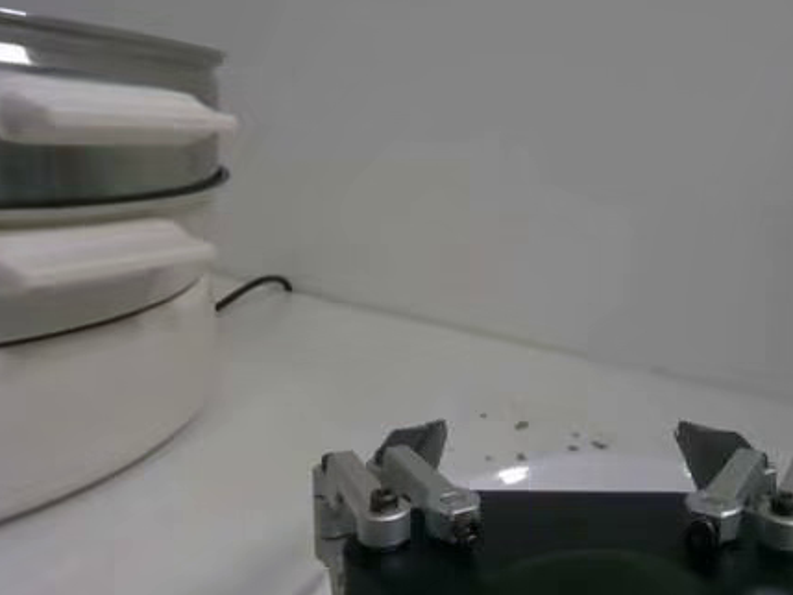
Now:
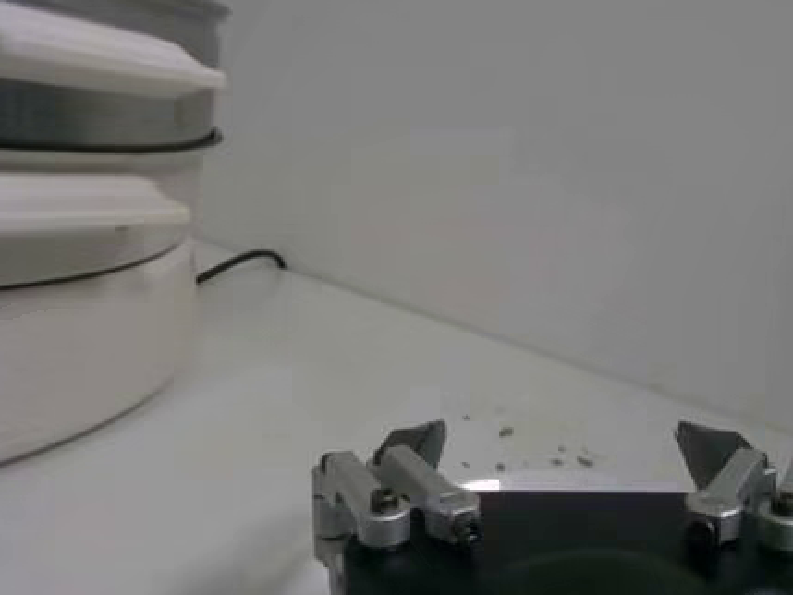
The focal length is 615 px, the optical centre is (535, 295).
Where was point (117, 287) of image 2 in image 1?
[149, 324]
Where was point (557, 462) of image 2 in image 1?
[573, 448]
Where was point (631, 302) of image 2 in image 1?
[628, 291]
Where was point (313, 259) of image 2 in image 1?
[322, 280]
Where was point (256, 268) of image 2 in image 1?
[264, 294]
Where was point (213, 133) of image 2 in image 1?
[220, 172]
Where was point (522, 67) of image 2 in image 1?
[502, 77]
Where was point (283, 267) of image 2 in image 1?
[291, 289]
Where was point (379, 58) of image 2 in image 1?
[364, 80]
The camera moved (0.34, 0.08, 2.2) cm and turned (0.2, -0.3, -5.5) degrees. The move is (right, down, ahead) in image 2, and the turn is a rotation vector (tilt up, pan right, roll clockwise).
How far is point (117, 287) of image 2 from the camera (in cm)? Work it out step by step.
Match in image 1: (149, 324)
Lens distortion: small
With the camera's turn undone = (149, 324) rotated by (-0.2, 0.3, 5.5) degrees = (152, 289)
Disparity in x = 152 − 117 = 35 px
Pixels from centre = 152 − 535 = -383 px
Depth = (focal length × move right − pixels from centre × move ahead) / disparity = (615 × 0.34 − (-383) × 2.2) / 35 = (209.1 − (-842.6)) / 35 = 1051.7 / 35 = 30.0 cm
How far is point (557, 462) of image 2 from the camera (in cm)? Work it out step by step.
Match in image 1: (573, 448)
Lens distortion: small
With the camera's turn undone = (573, 448) rotated by (-0.2, 0.3, 5.5) degrees = (561, 453)
Disparity in y = 453 − 462 = -9 px, too small to triangulate
Estimated depth ≈ 38.7 cm
